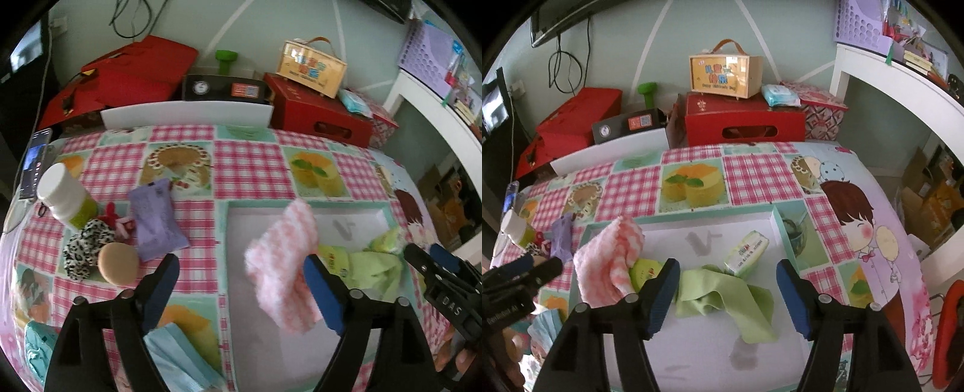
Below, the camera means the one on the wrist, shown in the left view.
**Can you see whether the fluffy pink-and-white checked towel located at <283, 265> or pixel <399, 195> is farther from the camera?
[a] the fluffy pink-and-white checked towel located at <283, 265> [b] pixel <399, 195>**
b

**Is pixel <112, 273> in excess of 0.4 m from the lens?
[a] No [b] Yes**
a

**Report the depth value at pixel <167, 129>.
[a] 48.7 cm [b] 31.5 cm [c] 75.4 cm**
b

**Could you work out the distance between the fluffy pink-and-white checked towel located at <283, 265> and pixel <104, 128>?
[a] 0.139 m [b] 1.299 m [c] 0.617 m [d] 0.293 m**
c

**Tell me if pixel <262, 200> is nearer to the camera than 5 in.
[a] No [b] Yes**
a

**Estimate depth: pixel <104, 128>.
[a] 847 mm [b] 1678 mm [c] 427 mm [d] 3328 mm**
c

